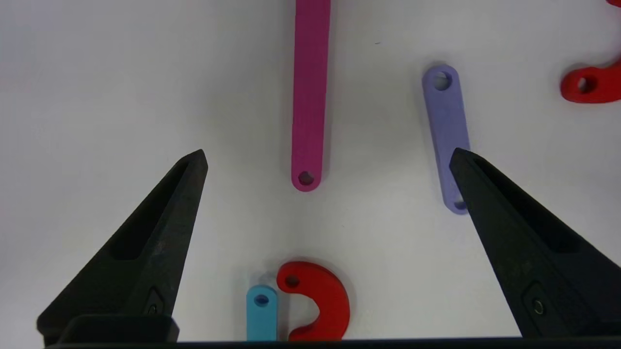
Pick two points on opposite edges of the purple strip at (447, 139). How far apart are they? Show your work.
Real size ≈ 2.0 cm
Endpoints: (433, 142), (468, 136)
Size in pixels = √((468 − 433)² + (142 − 136)²) = 36 px
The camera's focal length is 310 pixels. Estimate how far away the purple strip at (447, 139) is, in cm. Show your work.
Distance = focal length × real size / size in pixels = 310 × 2.0 / 36 = 17.2 cm
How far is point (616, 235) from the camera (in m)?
0.191
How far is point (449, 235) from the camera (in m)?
0.195
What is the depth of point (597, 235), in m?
0.191
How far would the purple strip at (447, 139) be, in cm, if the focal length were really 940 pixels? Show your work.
Distance = focal length × real size / size in pixels = 940 × 2.0 / 36 = 52.2 cm
